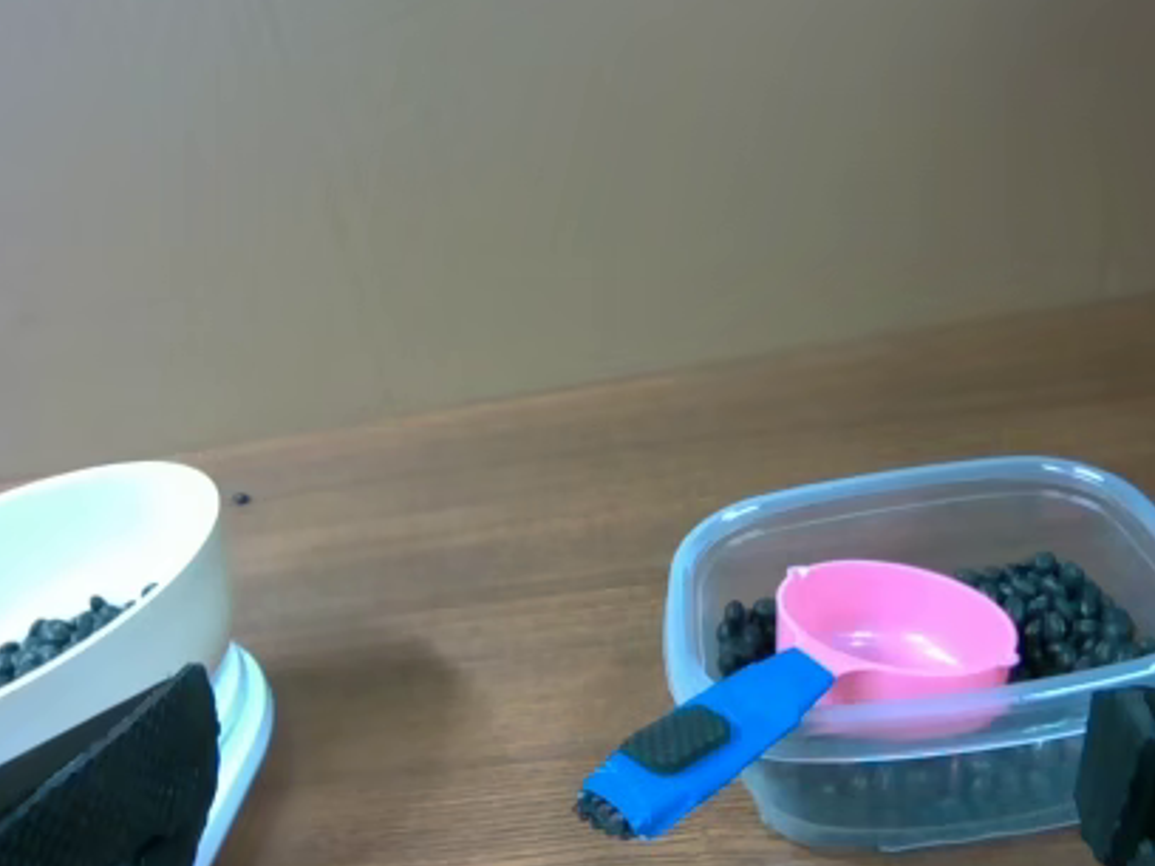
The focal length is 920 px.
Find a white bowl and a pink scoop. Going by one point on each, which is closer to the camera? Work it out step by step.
White bowl: at (103, 533), depth: about 40.1 cm
Pink scoop: at (910, 635), depth: about 30.1 cm
Comparison: 30.1 < 40.1
Closer to the camera: pink scoop
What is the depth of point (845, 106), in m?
0.552
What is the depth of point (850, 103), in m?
0.552
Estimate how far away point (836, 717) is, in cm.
24.1
